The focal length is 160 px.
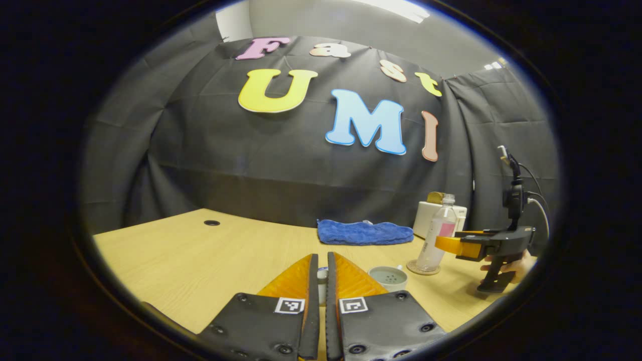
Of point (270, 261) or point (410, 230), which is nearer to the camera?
point (270, 261)

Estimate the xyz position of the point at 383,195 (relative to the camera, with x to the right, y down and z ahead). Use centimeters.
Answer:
(28.5, 4.9, 67.3)

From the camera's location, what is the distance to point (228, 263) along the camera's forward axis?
0.810ft

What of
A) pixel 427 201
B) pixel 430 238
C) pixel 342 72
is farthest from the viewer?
pixel 342 72

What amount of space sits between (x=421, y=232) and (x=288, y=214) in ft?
1.921

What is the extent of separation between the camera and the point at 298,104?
611 mm

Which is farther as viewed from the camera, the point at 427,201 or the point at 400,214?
the point at 400,214

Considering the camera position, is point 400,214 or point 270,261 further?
point 400,214

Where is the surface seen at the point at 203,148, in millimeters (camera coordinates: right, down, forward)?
(-511, -189, 551)

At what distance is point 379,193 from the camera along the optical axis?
0.672 metres

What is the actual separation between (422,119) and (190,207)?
4.361ft

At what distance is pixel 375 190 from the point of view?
670 millimetres

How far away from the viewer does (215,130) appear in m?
0.557

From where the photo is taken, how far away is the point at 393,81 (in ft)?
2.288

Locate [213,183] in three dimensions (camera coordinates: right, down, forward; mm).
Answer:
(-458, -14, 583)

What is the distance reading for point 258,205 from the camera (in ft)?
2.039

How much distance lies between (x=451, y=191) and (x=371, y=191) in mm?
484

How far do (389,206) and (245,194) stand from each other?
2.081ft

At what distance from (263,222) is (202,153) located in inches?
17.28

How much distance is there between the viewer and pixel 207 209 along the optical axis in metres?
0.606

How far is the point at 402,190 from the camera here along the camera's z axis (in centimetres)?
68.2

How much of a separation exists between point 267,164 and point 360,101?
56.6 cm

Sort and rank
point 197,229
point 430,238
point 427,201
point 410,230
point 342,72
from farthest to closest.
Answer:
point 342,72 → point 427,201 → point 410,230 → point 197,229 → point 430,238
